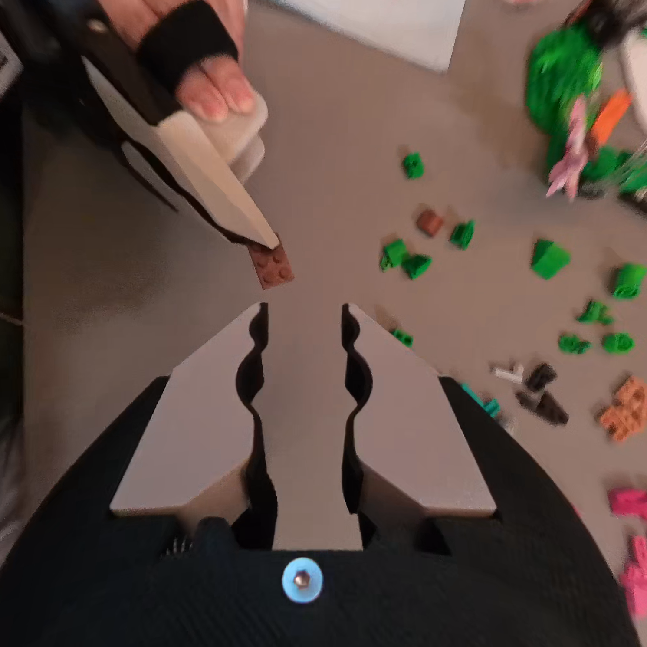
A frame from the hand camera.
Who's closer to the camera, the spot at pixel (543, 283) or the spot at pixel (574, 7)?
The spot at pixel (543, 283)
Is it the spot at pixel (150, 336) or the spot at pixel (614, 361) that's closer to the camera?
The spot at pixel (150, 336)
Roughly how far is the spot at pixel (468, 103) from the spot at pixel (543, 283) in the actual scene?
Around 15.8 cm
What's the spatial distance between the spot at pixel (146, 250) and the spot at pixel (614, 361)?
Around 36.6 cm
